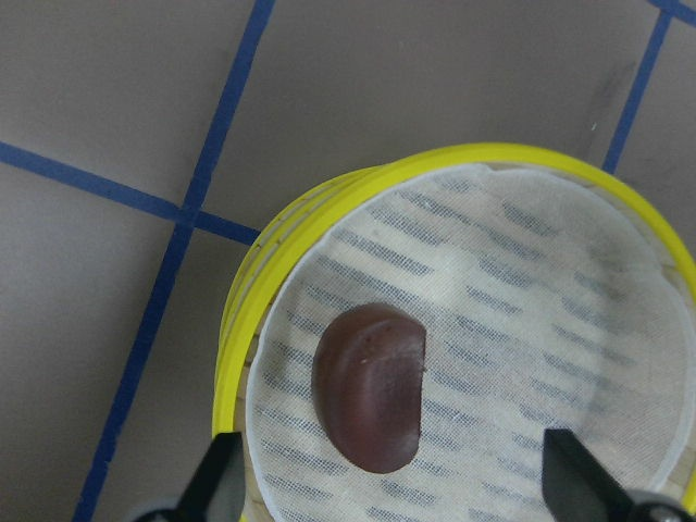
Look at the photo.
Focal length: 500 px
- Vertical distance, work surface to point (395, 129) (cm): 0.0
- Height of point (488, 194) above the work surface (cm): 8.7
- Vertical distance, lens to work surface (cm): 30.1
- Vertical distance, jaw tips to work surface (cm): 15.3
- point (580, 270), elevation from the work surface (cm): 8.6
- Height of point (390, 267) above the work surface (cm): 8.3
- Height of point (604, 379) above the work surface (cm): 8.5
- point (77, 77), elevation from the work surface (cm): 0.0
